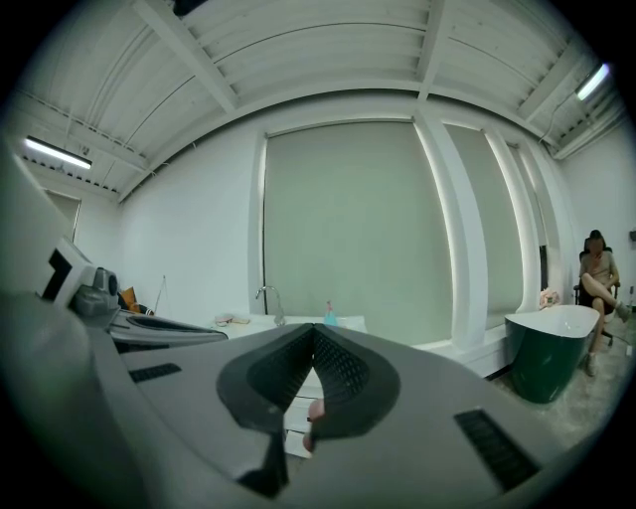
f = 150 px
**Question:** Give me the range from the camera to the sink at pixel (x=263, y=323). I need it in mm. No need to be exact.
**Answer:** roughly 883 millimeters

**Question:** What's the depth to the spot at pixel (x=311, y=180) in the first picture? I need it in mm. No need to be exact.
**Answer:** roughly 1193 millimeters

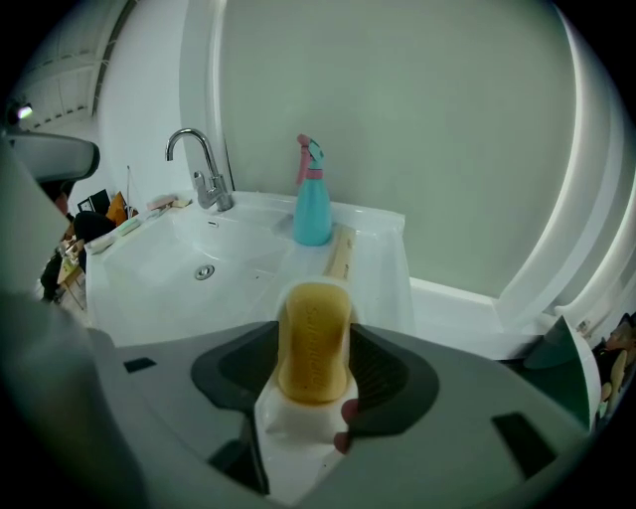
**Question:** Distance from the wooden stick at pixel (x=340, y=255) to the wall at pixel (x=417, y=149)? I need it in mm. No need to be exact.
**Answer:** roughly 430 millimeters

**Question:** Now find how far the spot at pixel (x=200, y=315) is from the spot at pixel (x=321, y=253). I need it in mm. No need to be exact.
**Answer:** roughly 336 millimeters

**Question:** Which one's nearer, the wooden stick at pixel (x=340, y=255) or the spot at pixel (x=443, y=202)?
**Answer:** the wooden stick at pixel (x=340, y=255)

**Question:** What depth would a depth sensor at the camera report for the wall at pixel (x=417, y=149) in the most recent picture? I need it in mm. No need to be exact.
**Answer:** roughly 360 millimeters

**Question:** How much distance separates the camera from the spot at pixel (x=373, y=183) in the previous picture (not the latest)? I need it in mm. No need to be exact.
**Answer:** roughly 1108 millimeters

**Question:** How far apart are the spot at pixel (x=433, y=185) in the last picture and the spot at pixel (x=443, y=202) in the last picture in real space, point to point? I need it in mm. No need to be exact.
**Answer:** roughly 72 millimeters

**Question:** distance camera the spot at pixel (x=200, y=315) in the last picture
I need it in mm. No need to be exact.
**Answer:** roughly 298 millimeters

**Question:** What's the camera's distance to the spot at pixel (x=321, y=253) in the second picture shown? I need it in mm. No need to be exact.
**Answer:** roughly 290 millimeters

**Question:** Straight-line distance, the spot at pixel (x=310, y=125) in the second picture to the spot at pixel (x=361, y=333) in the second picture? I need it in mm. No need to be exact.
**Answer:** roughly 586 millimeters

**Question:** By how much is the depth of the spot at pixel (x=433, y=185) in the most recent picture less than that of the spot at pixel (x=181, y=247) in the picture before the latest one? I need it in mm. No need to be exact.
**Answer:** 755 millimeters

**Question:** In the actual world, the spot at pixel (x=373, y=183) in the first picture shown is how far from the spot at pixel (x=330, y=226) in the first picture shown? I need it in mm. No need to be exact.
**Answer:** roughly 498 millimeters

